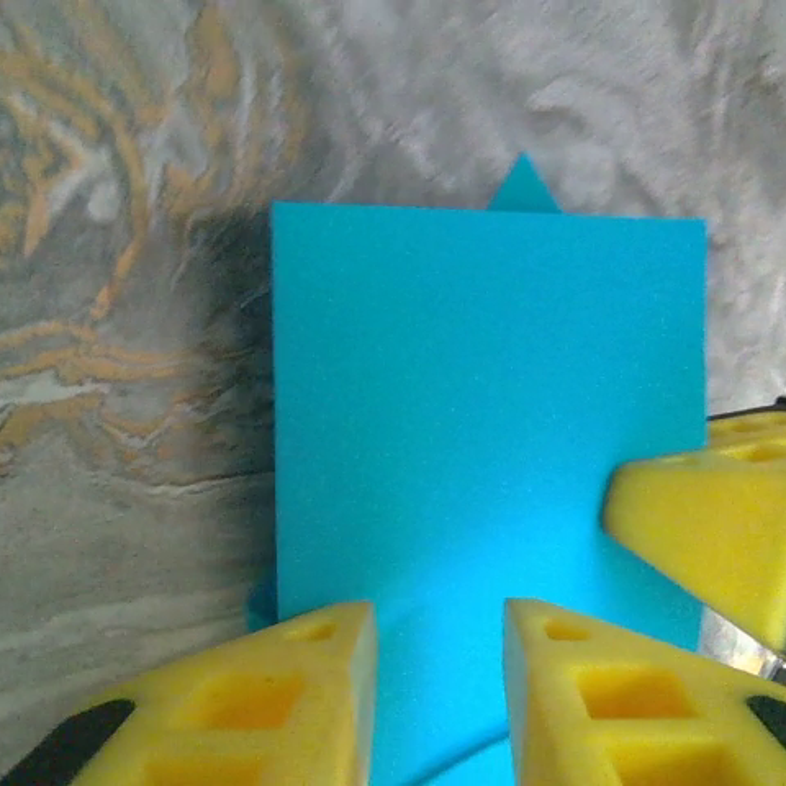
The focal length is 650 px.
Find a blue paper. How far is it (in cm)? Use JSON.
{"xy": [475, 361], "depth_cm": 10.5}
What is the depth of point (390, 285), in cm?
9.3
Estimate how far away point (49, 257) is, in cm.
6.8
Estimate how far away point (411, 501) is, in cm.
10.1
